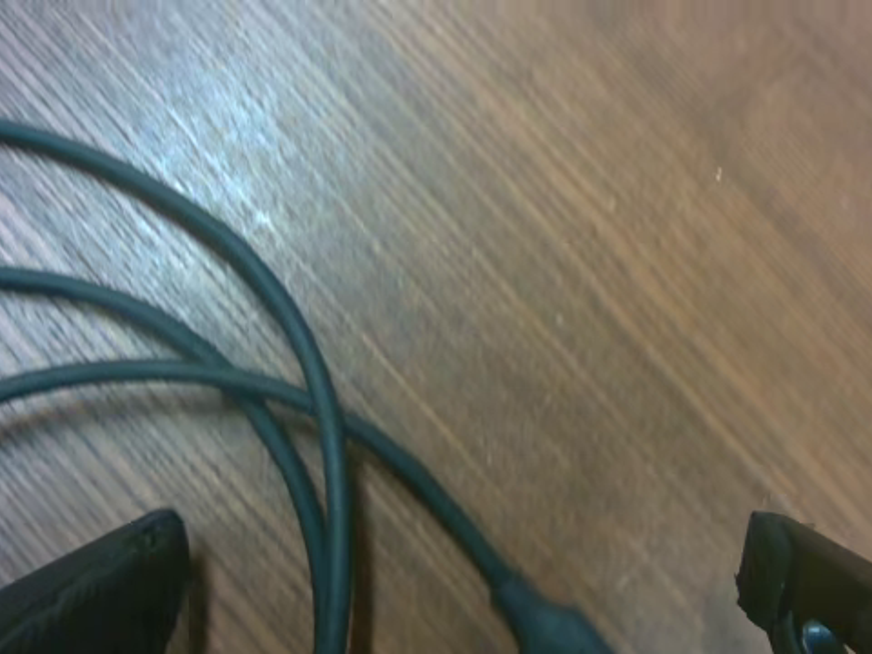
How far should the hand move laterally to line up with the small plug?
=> Right: 0.015 m.
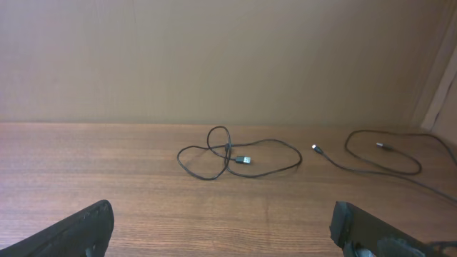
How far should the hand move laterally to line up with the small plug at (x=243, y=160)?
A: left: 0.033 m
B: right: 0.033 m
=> B
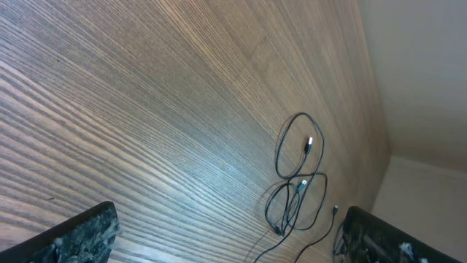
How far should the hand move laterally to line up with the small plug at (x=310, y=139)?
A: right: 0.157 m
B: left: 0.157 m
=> A
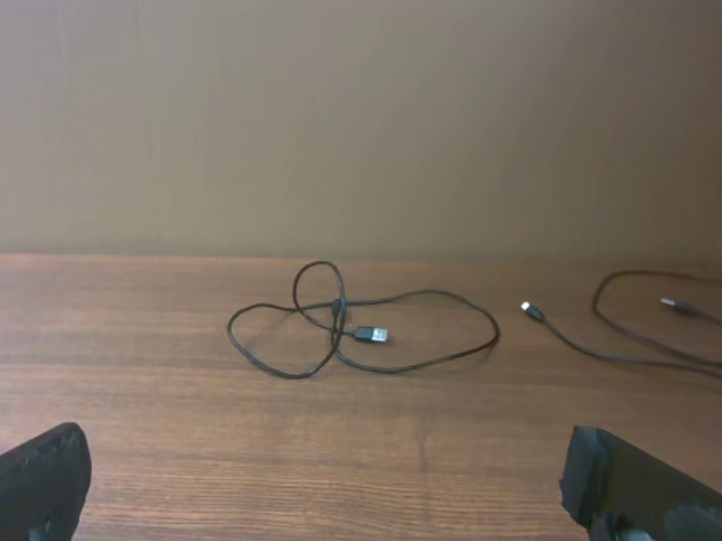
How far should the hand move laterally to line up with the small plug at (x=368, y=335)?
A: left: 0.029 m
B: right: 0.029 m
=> B
